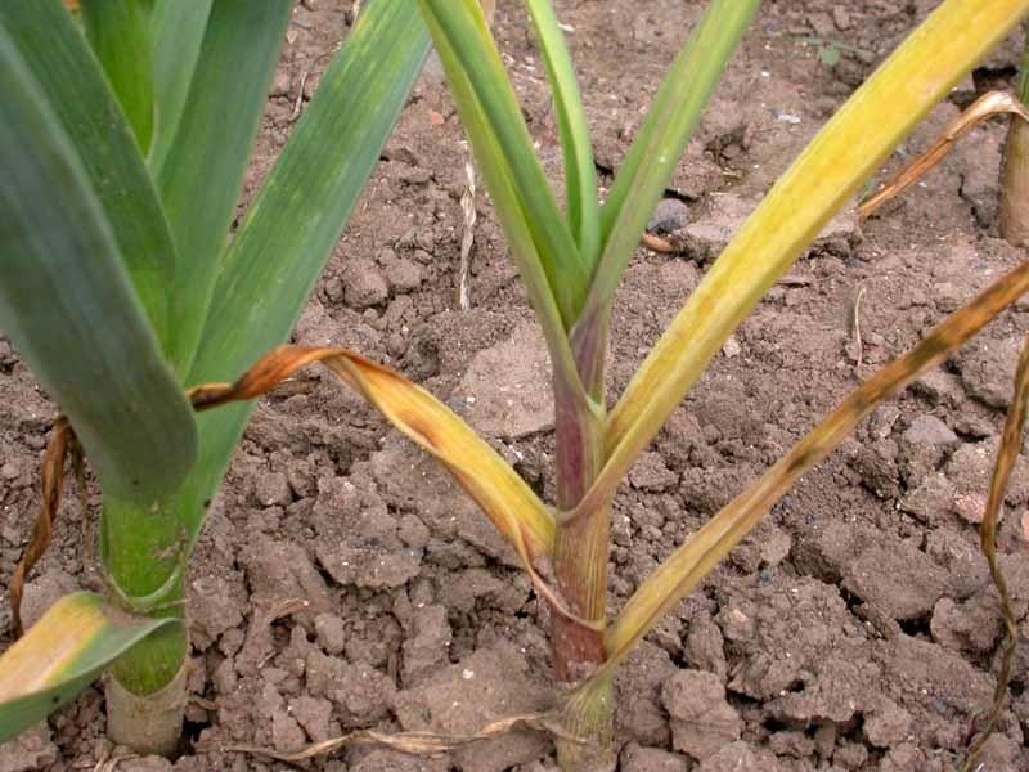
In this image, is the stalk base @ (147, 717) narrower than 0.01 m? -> Nope.
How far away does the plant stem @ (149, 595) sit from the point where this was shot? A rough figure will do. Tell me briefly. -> Approximately 0.65 m.
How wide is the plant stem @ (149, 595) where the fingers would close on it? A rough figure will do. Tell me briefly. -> About 0.02 m.
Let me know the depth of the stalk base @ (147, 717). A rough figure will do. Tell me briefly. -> Around 0.70 m.
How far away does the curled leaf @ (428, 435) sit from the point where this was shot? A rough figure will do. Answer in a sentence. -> It's about 0.62 m away.
